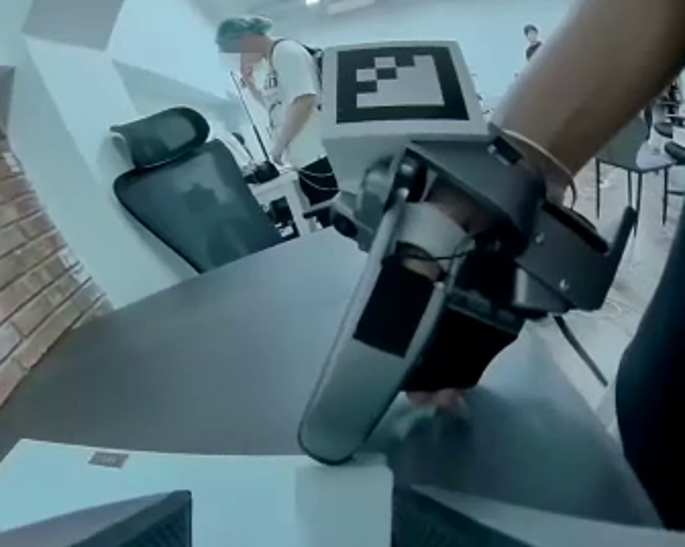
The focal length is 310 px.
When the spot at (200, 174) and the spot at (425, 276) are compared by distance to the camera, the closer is the spot at (425, 276).
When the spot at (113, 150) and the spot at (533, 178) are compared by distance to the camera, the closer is the spot at (533, 178).
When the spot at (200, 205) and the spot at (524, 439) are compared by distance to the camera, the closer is the spot at (524, 439).
